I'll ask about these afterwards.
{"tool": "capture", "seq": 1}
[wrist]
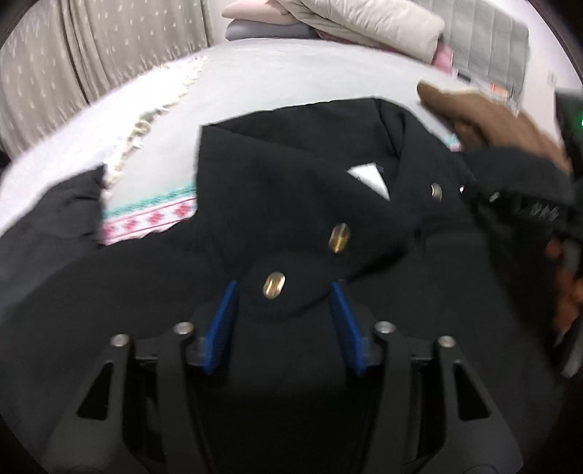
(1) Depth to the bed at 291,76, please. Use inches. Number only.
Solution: 15.9
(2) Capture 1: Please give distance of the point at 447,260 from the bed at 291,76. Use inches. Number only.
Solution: 18.4
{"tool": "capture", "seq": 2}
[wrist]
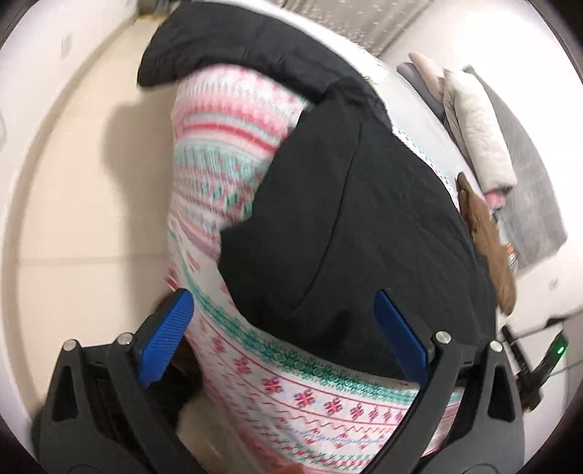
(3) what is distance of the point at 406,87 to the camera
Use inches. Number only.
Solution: 40.2
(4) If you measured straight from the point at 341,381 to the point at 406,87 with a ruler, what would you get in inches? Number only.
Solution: 59.6
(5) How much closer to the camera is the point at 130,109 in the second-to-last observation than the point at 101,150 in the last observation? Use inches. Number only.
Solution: 2.5
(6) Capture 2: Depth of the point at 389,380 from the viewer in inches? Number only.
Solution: 6.0
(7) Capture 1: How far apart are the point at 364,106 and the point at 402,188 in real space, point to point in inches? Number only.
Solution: 4.4
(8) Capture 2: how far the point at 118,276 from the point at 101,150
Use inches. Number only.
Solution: 14.6
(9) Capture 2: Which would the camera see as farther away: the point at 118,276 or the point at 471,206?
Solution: point at 471,206
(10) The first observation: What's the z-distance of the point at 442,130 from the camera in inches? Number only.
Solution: 9.9
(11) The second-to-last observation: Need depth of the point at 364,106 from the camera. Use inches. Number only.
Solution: 7.6
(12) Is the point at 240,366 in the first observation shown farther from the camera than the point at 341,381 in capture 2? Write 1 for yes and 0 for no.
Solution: 0
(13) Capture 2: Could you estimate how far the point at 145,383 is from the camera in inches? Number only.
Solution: 2.2
